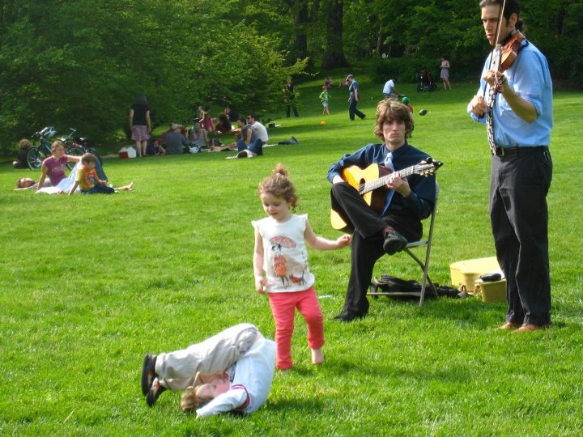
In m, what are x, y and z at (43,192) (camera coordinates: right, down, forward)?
(-4.79, -0.51, 17.06)

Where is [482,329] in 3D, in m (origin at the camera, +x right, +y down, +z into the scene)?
(1.40, 0.81, 6.46)

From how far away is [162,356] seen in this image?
5000 millimetres

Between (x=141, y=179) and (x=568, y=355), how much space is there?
14.3 m

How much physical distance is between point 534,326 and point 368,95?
4198cm

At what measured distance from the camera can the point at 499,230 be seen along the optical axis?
20.9 ft

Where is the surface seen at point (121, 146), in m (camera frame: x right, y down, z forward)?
(-5.80, -2.45, 30.19)

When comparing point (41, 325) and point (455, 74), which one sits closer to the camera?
point (41, 325)

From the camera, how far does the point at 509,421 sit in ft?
15.0

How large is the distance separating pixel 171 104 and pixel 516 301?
24.5 metres

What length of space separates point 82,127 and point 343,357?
2405 centimetres

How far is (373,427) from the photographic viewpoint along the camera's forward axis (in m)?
4.59

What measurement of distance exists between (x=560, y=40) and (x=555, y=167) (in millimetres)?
31158

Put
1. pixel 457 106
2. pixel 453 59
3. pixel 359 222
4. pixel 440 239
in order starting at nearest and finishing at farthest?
pixel 359 222 → pixel 440 239 → pixel 457 106 → pixel 453 59

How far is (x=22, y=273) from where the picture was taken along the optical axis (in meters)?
9.73

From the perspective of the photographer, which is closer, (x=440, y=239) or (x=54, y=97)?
(x=440, y=239)

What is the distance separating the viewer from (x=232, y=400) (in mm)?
4754

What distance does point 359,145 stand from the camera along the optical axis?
24531 millimetres

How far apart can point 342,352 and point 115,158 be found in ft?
70.9

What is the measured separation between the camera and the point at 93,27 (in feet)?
90.6

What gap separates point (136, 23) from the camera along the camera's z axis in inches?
1146

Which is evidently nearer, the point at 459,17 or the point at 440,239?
the point at 440,239

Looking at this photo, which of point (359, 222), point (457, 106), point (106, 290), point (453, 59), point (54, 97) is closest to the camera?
point (359, 222)
